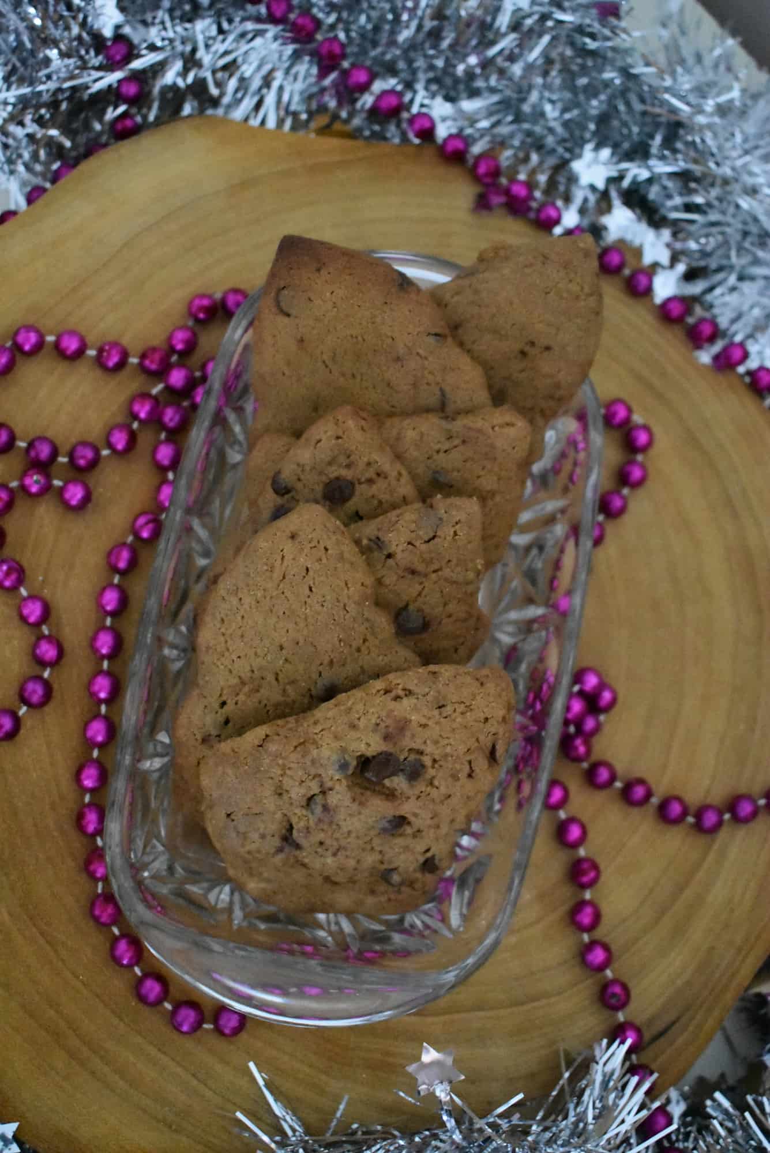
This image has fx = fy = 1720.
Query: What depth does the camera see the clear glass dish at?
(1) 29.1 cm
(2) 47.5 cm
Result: 2
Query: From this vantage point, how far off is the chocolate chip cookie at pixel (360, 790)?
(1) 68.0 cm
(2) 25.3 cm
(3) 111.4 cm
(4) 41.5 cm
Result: 4
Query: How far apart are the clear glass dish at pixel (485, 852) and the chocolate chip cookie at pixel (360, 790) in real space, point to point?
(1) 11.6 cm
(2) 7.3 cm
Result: 2
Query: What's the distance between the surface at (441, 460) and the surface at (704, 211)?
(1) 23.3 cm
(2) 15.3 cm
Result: 2
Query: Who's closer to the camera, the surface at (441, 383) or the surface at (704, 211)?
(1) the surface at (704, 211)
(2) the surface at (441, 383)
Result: 2
